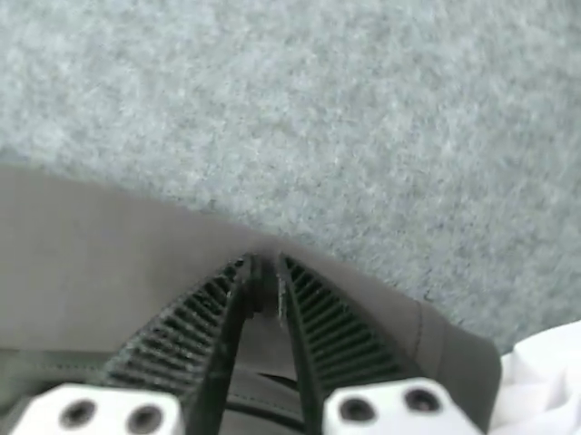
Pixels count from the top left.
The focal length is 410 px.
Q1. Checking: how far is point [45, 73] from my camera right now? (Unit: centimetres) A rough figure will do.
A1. That's 13 centimetres.

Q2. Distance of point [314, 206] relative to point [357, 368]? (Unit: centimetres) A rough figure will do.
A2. Around 6 centimetres.

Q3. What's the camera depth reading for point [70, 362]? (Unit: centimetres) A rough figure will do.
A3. Depth: 13 centimetres.

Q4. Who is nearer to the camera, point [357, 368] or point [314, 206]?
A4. Point [357, 368] is in front.

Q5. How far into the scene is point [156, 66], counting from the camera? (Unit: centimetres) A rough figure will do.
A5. 13 centimetres, roughly.

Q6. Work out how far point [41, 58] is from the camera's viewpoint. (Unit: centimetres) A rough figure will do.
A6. It's 13 centimetres away.

